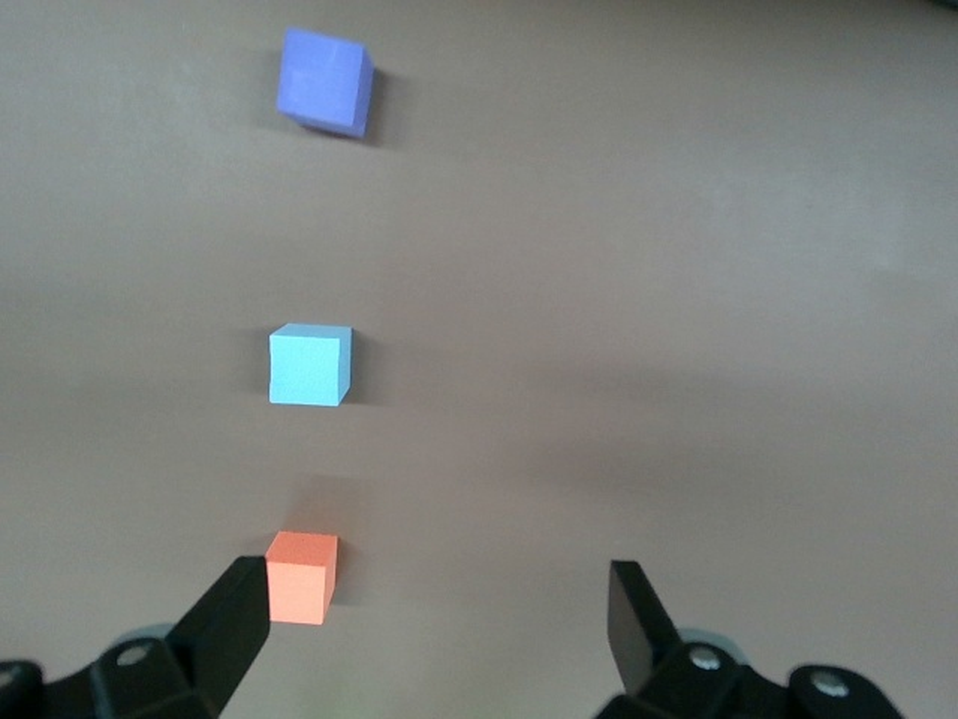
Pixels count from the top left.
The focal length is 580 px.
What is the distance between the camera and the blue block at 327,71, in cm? Around 44 cm.
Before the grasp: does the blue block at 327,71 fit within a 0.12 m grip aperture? Yes.
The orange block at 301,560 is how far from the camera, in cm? Around 55 cm.
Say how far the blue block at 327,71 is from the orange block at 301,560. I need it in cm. They're about 43 cm apart.
